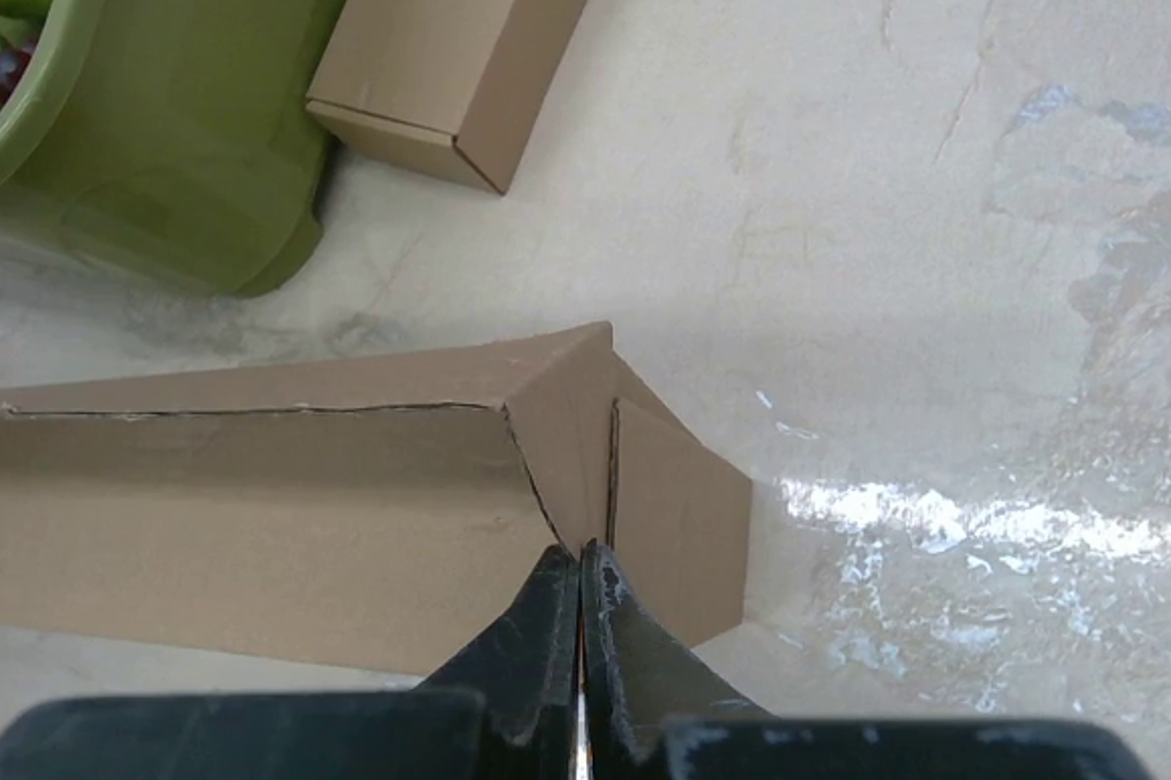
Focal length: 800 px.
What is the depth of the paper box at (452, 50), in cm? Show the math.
Actual size ≈ 10.1 cm
Edge pixels: (346, 6), (546, 89)
Size in pixels = √((546 - 346)² + (89 - 6)²) = 217 px
Depth = focal length · actual size / size in pixels = 800 · 10.1 / 217 = 37.2 cm
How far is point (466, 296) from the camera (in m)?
0.392
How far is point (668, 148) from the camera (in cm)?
36.7
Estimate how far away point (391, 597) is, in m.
0.169
